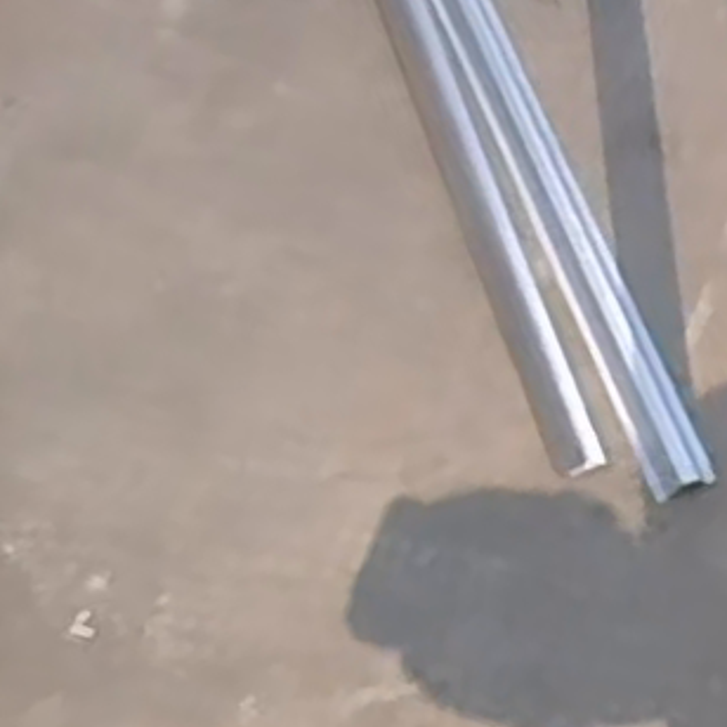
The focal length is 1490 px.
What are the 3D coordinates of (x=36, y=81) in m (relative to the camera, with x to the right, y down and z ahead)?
(-0.280, -0.242, 1.287)

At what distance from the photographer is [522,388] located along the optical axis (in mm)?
1144

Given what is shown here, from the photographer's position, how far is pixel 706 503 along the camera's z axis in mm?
1107

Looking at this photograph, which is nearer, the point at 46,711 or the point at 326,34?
the point at 46,711

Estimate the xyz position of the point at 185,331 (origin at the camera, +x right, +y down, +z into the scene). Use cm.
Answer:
(-14.0, -2.5, 118.1)

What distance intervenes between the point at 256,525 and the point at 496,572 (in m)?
0.182

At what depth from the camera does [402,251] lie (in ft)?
3.899

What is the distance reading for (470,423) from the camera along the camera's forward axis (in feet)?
3.726

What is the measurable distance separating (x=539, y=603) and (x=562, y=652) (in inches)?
1.55

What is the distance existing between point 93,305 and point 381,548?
0.307 metres

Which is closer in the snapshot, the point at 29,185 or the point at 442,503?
the point at 442,503

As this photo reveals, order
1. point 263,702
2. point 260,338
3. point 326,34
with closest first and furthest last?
point 263,702 → point 260,338 → point 326,34

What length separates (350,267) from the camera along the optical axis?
119.0 cm

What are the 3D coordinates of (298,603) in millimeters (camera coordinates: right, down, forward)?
(-47, 174, 1087)

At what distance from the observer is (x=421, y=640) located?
1074 millimetres

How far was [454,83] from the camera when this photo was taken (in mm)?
1265

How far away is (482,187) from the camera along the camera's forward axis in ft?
3.986

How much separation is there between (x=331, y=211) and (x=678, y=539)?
0.383 m

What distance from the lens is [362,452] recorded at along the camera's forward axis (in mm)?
1135

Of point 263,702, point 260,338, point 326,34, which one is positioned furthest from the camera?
point 326,34

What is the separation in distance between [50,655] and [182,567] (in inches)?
4.41

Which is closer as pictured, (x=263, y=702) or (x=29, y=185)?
(x=263, y=702)

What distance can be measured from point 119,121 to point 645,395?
50.2 centimetres
